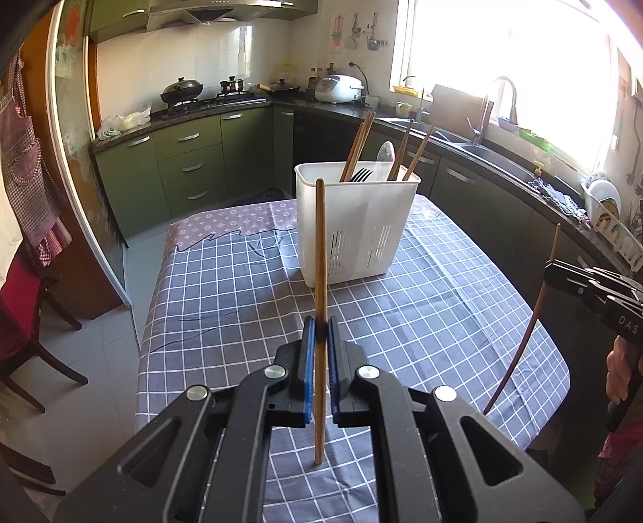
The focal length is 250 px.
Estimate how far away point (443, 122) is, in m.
1.105
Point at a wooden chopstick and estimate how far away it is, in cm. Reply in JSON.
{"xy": [496, 394], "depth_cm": 20.2}
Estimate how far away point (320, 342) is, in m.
0.115
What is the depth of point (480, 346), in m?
0.279
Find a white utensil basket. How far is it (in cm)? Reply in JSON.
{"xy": [367, 215], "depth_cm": 27.8}
